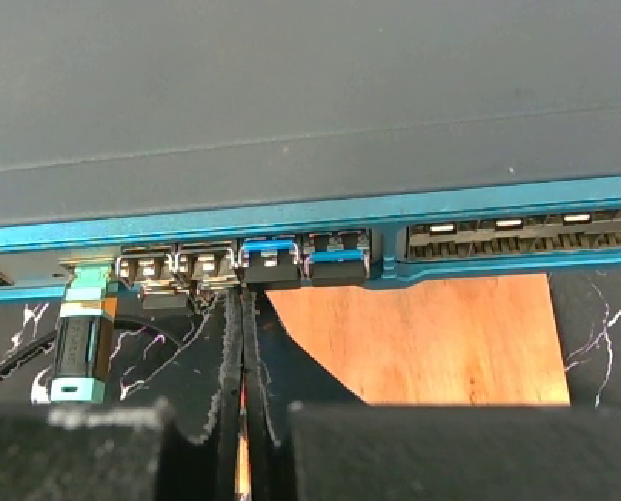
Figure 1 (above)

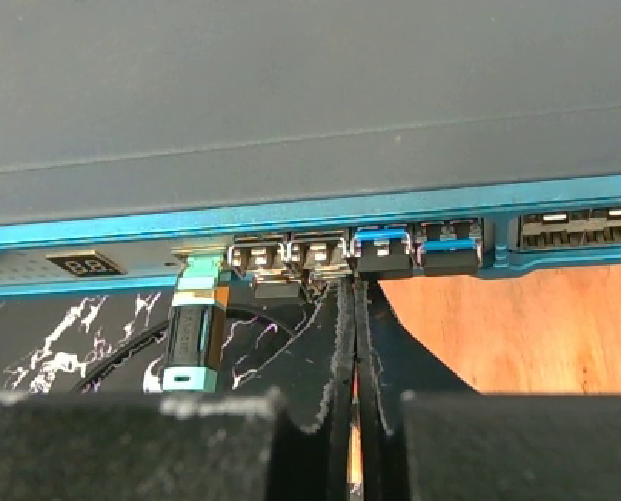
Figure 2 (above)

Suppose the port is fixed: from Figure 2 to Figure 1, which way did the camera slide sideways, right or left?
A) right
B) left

A

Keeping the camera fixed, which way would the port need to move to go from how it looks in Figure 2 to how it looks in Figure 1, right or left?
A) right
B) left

B

